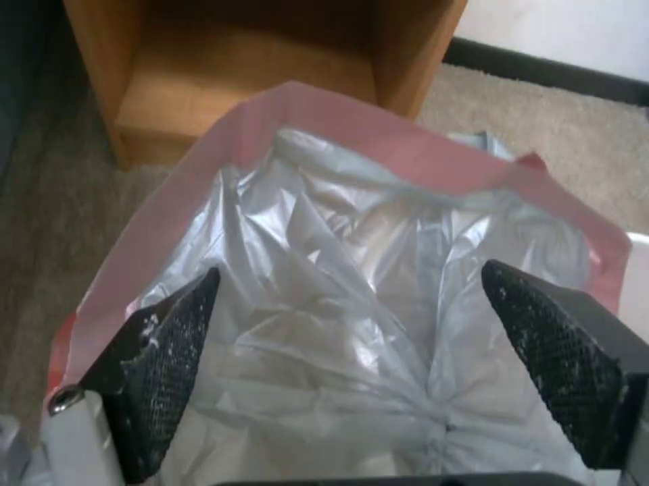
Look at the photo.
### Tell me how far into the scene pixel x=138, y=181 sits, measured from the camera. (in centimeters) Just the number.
49

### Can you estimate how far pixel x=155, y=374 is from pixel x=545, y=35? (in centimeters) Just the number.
91

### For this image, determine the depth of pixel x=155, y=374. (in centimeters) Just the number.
8

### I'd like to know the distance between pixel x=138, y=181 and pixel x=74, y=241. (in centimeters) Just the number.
10

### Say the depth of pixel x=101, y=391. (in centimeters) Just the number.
7

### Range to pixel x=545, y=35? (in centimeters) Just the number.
71

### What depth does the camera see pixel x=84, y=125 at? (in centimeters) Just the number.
49

